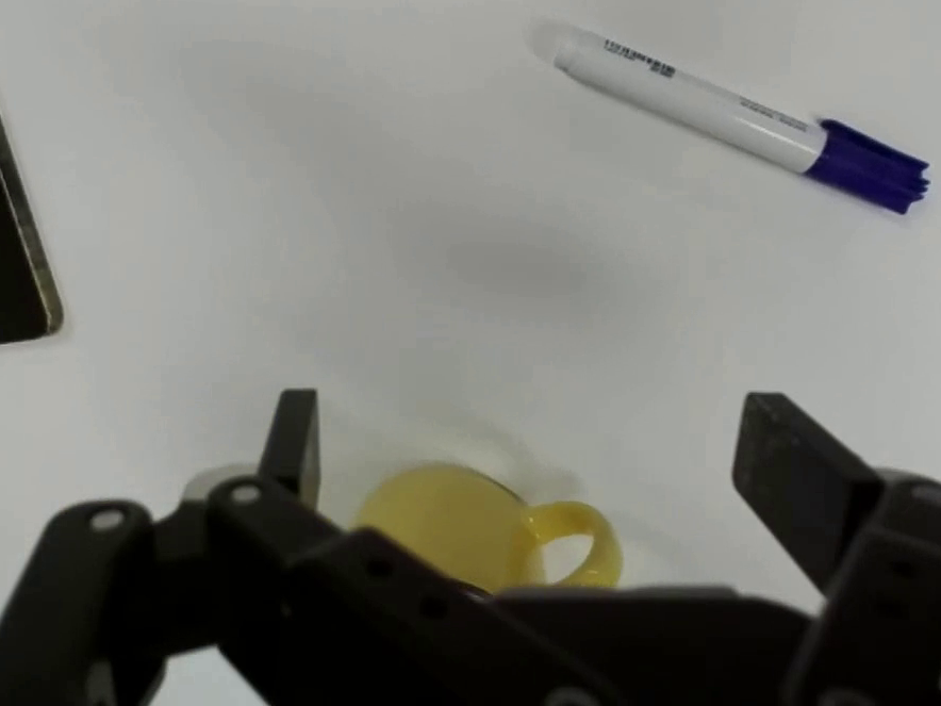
If this photo were printed on clear film and viewed from the back, would the blue cap at (x=862, y=166) be on the right or left of the yellow cup?
Answer: Left
If the blue cap at (x=862, y=166) drifted to the right in the image and the yellow cup didn't move, would the two get closer horizontally?
Answer: No
With y growing downward, would a filter keeping objects whose y is smaller than the y of the blue cap at (x=862, y=166) keep the yellow cup?
Answer: No
